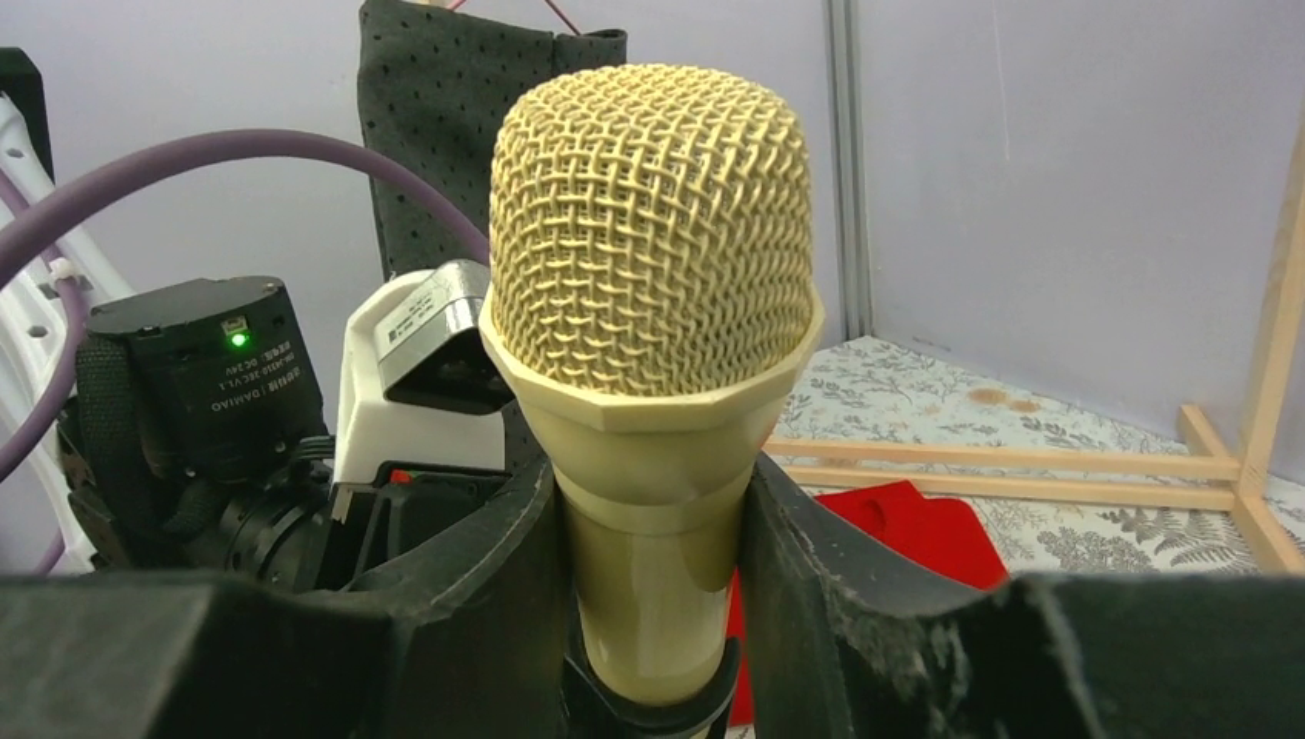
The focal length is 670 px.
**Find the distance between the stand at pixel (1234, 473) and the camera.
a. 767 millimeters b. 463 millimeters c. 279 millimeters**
b

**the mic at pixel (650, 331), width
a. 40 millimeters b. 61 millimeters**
a

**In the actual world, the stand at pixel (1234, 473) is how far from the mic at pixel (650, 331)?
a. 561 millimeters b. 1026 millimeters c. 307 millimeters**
a

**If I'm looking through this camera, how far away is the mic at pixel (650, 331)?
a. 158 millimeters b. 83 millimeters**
b

